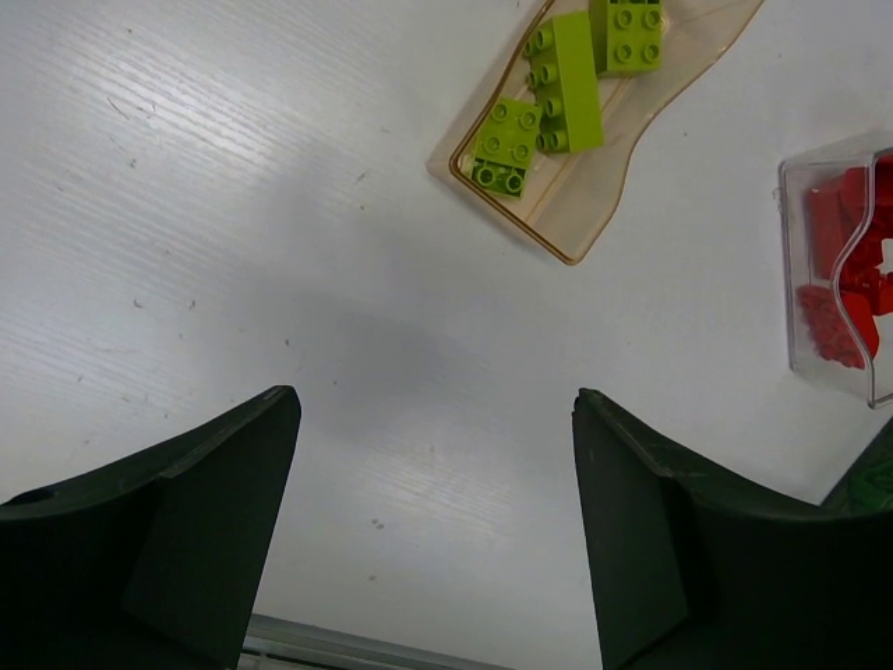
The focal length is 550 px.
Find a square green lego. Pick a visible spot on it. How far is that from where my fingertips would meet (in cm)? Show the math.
Where the fingertips would meet: pixel (424, 401), depth ~ 14.9 cm
Square green lego: pixel (507, 138), depth ~ 28.0 cm
Forward = object depth - fingertip depth = 28.0 - 14.9 = 13.1 cm
Right of the fingertips ~ 3.7 cm
Down from the fingertips ~ -11.9 cm
Straight-line distance = sqrt(forward**2 + right**2 + down**2) = sqrt(13.1**2 + 3.7**2 + (-11.9)**2) = 18.1 cm
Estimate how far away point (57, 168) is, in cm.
25.2
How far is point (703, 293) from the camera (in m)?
0.36
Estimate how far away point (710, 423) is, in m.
0.40
